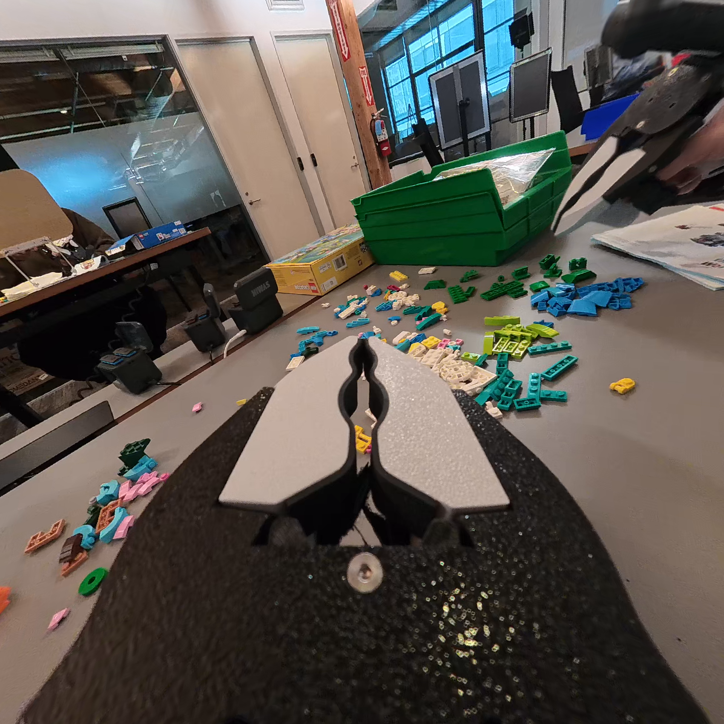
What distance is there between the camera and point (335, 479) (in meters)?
0.069

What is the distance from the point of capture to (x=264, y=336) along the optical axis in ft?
1.597

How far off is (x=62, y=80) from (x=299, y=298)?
3908mm

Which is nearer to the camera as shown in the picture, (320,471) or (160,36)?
(320,471)

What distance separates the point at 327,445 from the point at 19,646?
275mm

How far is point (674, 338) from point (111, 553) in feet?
1.479

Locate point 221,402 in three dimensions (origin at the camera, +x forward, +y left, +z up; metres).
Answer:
(0.356, 0.164, -0.047)

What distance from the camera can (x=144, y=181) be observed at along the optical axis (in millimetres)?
3074

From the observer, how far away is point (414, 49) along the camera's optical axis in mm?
4791

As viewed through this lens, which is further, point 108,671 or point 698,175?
point 698,175

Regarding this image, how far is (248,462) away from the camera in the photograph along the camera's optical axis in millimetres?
72

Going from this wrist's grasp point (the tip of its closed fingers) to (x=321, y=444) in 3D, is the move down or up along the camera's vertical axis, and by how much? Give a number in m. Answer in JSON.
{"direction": "down", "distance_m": 0.030}

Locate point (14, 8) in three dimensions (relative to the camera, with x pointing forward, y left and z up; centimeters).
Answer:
(229.4, 262.4, 267.2)

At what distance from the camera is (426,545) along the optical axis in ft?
0.186

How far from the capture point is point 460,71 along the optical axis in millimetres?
1421

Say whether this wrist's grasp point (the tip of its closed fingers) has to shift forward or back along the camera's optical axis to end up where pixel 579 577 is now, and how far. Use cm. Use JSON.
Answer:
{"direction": "back", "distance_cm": 9.1}

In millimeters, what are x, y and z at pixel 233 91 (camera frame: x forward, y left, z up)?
(3425, 1448, 3047)

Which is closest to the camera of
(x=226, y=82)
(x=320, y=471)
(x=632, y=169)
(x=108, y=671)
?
(x=108, y=671)

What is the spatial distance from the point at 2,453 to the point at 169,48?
14.027 ft

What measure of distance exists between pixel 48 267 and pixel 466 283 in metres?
1.746

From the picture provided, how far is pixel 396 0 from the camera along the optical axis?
3655mm

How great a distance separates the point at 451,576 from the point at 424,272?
19.40 inches

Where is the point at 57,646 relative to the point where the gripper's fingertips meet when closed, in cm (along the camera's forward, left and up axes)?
(3.5, 18.0, -17.7)

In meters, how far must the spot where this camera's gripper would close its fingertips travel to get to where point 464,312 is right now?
0.253

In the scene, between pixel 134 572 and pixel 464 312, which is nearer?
pixel 134 572

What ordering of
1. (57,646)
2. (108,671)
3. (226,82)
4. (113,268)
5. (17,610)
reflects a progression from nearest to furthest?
1. (108,671)
2. (57,646)
3. (17,610)
4. (113,268)
5. (226,82)

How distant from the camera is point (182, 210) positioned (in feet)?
10.970
